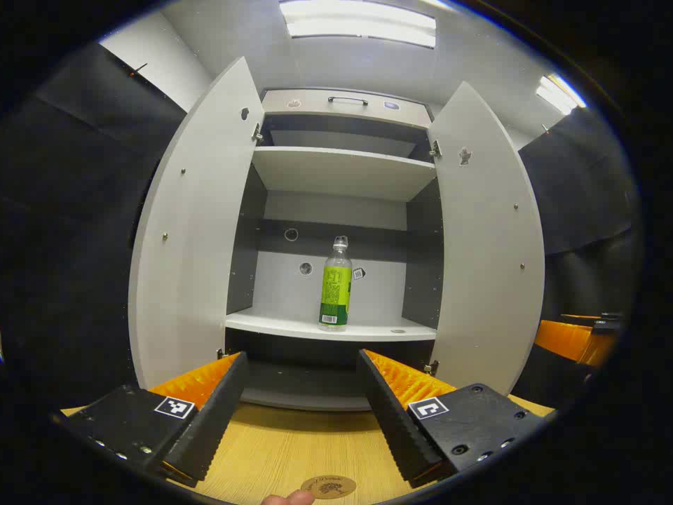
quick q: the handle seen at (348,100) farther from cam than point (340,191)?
No.

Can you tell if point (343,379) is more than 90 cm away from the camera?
No.

